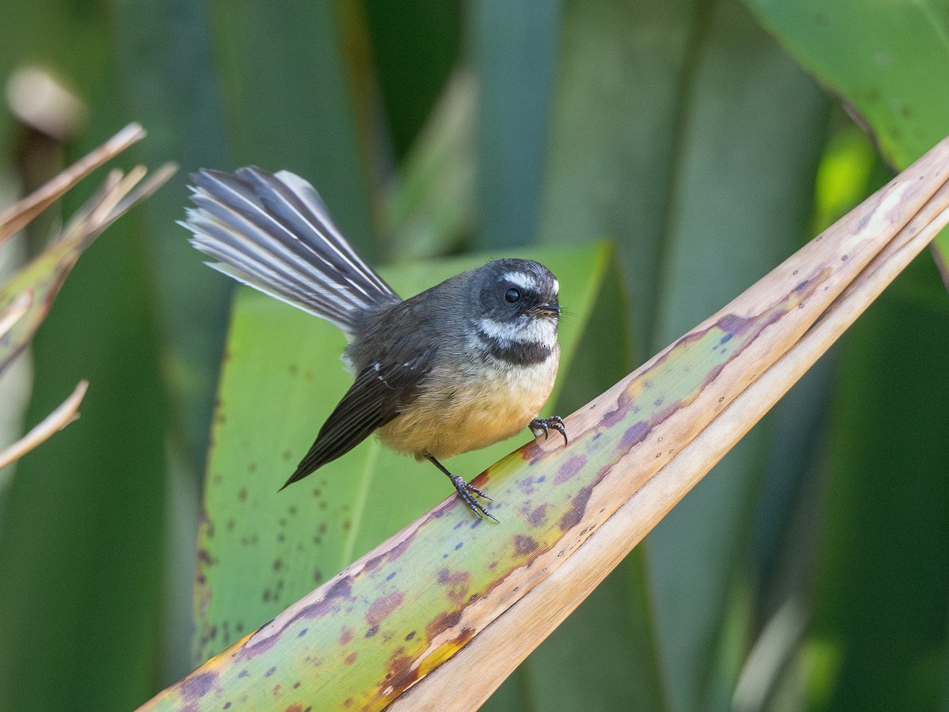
- Estimate the distance between the camera and the small perched bird. Tell me briefly.
- Estimated at 431 mm.
